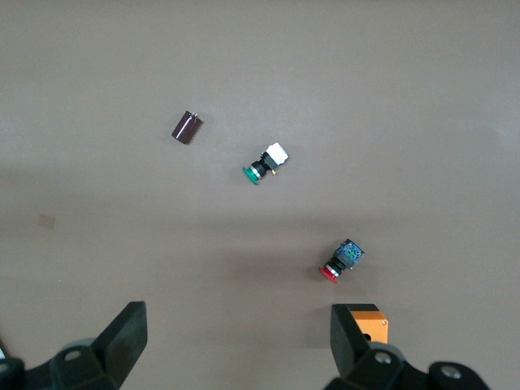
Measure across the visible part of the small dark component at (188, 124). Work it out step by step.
Real span ~ 5.4 cm
Endpoints: (179, 140), (196, 113)
Apparent span = sqrt((196 - 179)**2 + (140 - 113)**2) = 32 px
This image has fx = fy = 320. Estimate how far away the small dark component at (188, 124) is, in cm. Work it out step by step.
Depth = focal length * real span / apparent span = 320 * 5.4 / 32 = 54.0 cm
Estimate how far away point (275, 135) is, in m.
0.560
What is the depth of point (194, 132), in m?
0.556
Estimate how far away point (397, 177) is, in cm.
56.4
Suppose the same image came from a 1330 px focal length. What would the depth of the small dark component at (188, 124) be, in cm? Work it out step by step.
Depth = focal length * real span / apparent span = 1330 * 5.4 / 32 = 224.4 cm
